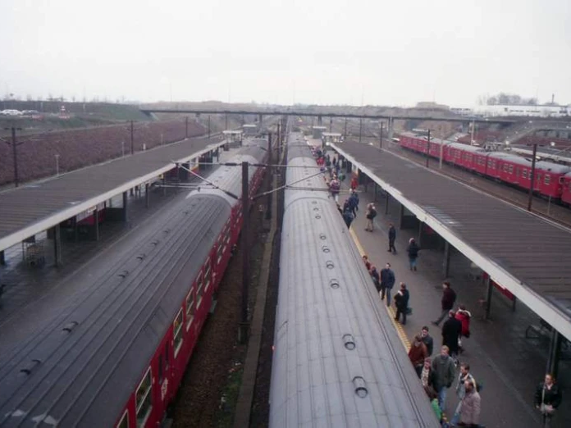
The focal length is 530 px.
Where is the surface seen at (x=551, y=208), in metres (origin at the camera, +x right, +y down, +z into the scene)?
(14.96, -0.30, 29.77)

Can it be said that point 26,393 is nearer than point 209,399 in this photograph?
Yes

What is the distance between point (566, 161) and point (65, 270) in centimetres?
3702

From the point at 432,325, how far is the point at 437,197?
25.9ft

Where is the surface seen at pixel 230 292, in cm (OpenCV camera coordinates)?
(-175, 251, 1693)

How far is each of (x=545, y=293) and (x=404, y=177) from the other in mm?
17070

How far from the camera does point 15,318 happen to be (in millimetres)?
13855

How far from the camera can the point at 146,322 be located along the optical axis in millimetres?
8354

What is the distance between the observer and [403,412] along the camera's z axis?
227 inches

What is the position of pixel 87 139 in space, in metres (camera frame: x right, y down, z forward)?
(-19.81, -7.42, 52.69)

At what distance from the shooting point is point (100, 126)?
218 feet

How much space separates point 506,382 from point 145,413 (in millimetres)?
7336

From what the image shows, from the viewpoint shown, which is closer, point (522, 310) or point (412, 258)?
point (522, 310)

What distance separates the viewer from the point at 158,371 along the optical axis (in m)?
8.50

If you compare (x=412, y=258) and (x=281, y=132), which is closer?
(x=412, y=258)

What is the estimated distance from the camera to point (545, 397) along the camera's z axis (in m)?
8.95

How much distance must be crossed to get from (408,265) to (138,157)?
20.2 meters

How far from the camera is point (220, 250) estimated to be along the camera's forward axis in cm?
1592

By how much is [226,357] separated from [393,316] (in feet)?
15.2

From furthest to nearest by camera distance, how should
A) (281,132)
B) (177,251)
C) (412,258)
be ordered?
(281,132)
(412,258)
(177,251)

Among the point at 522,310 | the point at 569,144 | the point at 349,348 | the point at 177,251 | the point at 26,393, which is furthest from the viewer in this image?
the point at 569,144

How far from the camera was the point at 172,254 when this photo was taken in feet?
37.7

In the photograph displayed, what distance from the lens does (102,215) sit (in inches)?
1028
